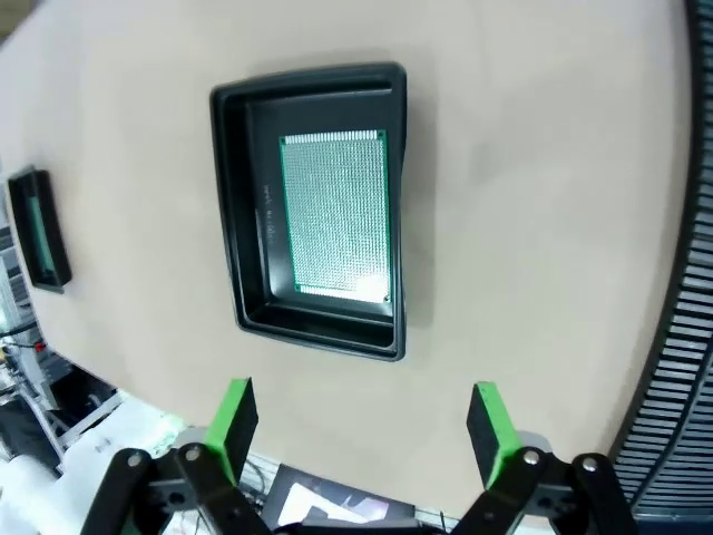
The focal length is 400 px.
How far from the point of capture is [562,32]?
17.6 cm

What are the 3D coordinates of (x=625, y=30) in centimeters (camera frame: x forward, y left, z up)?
(15.9, -15.5, 14.2)

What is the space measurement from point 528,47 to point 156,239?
36.0 centimetres

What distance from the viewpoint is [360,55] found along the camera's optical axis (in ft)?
0.746

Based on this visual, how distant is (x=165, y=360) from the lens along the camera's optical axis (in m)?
0.437

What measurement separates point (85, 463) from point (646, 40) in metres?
0.953

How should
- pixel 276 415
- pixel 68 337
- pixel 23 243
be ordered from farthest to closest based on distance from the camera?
pixel 68 337 → pixel 23 243 → pixel 276 415

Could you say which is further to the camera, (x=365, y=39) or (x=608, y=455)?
(x=608, y=455)

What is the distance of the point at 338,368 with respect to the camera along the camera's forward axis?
328mm

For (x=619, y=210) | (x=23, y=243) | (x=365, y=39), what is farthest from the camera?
(x=23, y=243)

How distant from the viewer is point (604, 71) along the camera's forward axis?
0.573 feet

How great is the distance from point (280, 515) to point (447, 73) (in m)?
0.663

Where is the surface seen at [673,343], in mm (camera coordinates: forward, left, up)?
(190, -198, -42)

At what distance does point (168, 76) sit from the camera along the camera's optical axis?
11.35 inches

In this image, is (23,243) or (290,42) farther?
(23,243)

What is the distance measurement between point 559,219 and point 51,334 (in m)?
0.823

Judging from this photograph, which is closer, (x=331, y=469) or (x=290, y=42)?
(x=290, y=42)

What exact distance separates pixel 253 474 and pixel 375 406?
518 millimetres

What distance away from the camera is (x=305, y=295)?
31.1 centimetres

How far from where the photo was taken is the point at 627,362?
22.6 centimetres

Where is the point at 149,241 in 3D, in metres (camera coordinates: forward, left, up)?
(0.369, 0.211, 0.036)

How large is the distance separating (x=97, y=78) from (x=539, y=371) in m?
0.498

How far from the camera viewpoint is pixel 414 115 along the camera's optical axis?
0.230 m
